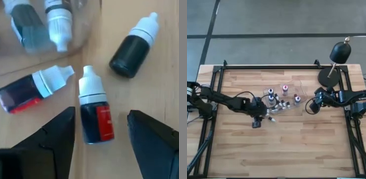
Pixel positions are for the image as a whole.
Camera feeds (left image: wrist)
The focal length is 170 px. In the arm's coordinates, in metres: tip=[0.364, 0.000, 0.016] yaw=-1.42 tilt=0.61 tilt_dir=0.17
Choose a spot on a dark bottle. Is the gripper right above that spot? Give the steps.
Dark bottle: pixel (132, 51)
Going straight down, the gripper lands at: (103, 115)
Error right in the picture ≈ 0.019 m
Error up in the picture ≈ 0.041 m
Picture right, in the arm's axes = (cos(yaw), sin(yaw)) = (cos(-1.42), sin(-1.42)) = (0.150, -0.989)
Picture up, in the arm's axes = (-sin(yaw), cos(yaw)) = (0.989, 0.150)
Move = error right × picture right + error up × picture up = 0.019 × (0.150, -0.989) + 0.041 × (0.989, 0.150) = (0.043, -0.013) m
Target = tip + move = (0.364, 0.000) + (0.043, -0.013) = (0.407, -0.013) m
Distance to move = √(0.043² + (-0.013)²) = 0.045 m
Lined up (within 0.02 m)? 0.045 ≥ 0.02, so no
